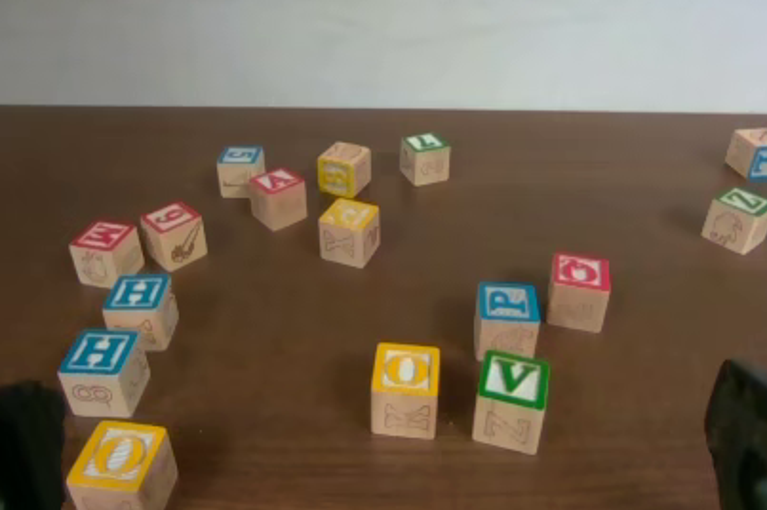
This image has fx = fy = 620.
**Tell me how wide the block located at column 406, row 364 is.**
2.9 cm

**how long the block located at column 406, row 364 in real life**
4.2 cm

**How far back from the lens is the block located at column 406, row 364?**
29.0 cm

